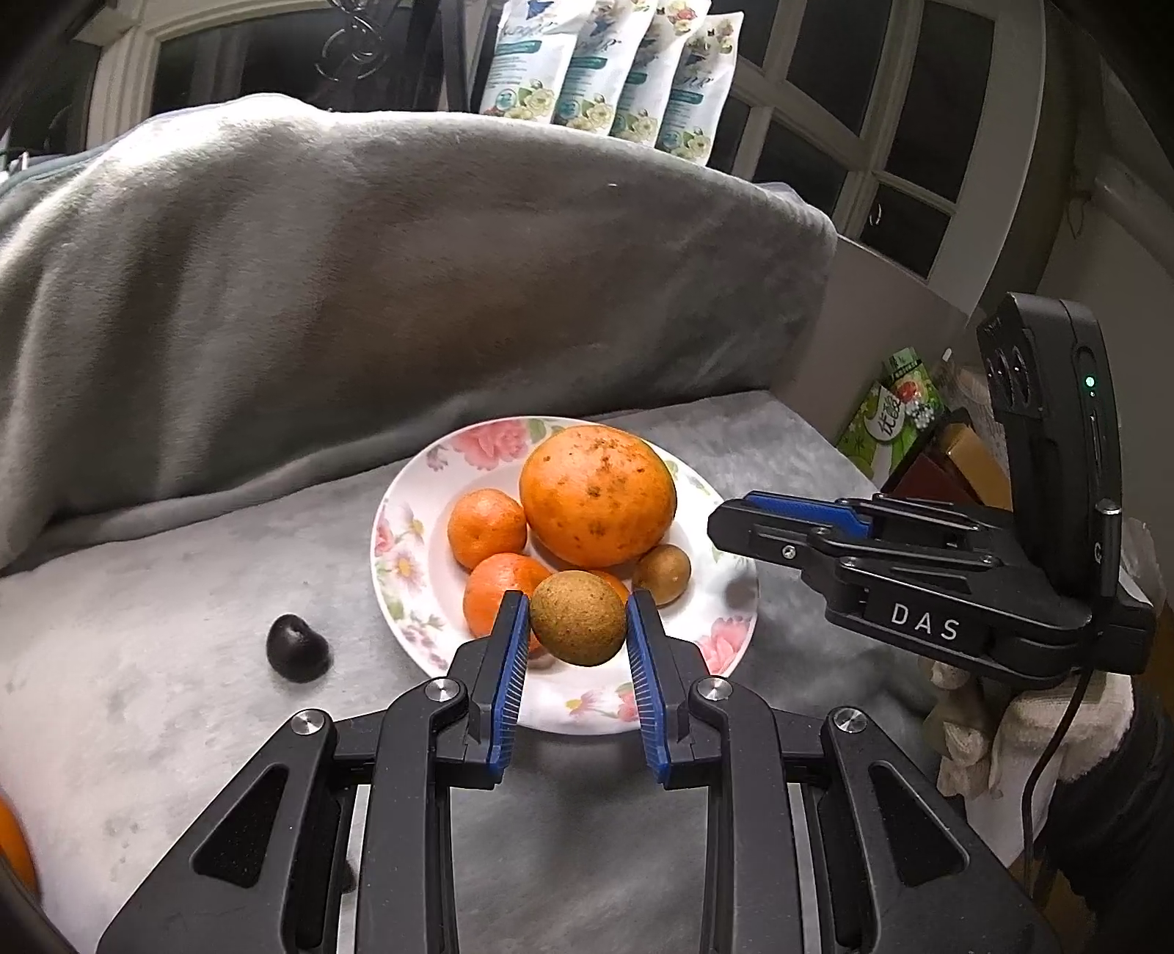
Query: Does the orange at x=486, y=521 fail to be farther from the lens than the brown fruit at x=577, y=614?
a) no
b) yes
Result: a
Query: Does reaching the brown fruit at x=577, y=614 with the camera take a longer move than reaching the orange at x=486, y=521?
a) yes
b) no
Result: b
